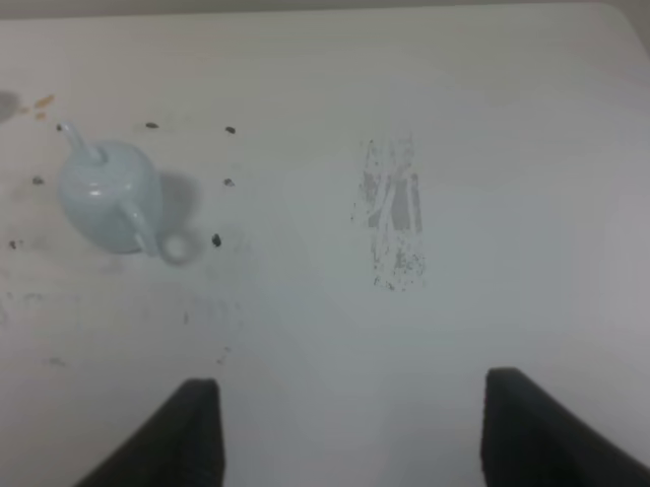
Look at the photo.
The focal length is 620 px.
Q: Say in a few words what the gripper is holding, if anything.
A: Nothing, it is empty.
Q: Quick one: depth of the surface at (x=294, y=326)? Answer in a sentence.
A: The distance between the lens and the surface at (x=294, y=326) is 43.2 cm.
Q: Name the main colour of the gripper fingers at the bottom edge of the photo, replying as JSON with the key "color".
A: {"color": "black"}
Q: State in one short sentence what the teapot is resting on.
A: The teapot is resting on a white, scuffed surface.
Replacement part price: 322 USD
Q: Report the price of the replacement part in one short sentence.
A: The replacement part costs 322 USD.
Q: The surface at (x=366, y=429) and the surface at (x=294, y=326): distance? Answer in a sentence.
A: The Euclidean distance from the surface at (x=366, y=429) to the surface at (x=294, y=326) measures 8.8 cm.
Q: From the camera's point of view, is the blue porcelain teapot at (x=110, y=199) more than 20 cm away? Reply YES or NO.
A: YES
